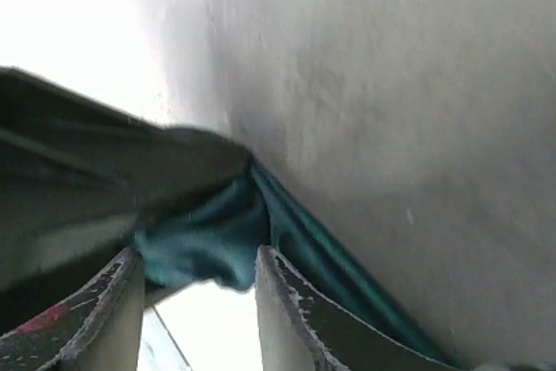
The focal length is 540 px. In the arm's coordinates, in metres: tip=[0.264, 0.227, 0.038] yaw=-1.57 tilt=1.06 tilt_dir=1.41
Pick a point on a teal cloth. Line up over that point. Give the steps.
Teal cloth: at (209, 242)
Spot straight below the gripper: (263, 229)
Offset right in the picture ≈ -0.001 m
Offset up in the picture ≈ 0.004 m
Picture right, in the arm's axes = (cos(yaw), sin(yaw)) = (cos(-1.57), sin(-1.57)) = (0.001, -1.000)
Picture up, in the arm's axes = (-sin(yaw), cos(yaw)) = (1.000, 0.001)
Move = offset right × picture right + offset up × picture up = -0.001 × (0.001, -1.000) + 0.004 × (1.000, 0.001) = (0.004, 0.001) m
Target = tip + move = (0.264, 0.227) + (0.004, 0.001) = (0.268, 0.228) m
Distance to move = √(0.004² + 0.001²) = 0.004 m
Lined up to begin with (within 0.02 m)? 0.004 < 0.02, so yes
